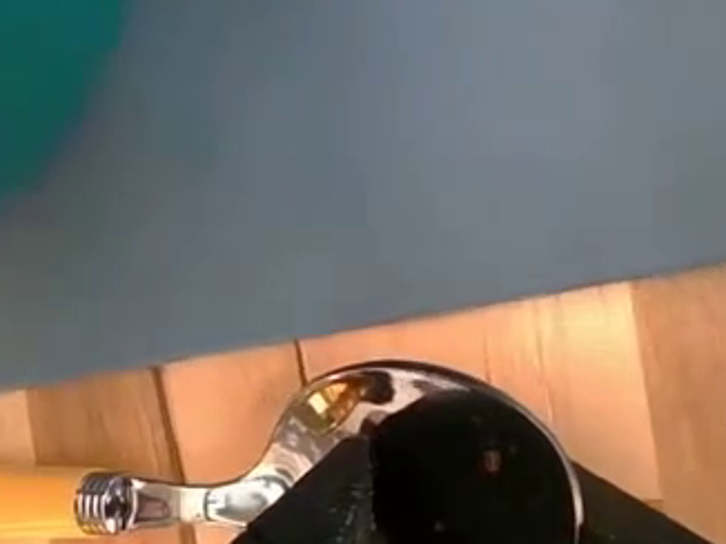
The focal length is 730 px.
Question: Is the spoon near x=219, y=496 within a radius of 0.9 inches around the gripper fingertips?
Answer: No.

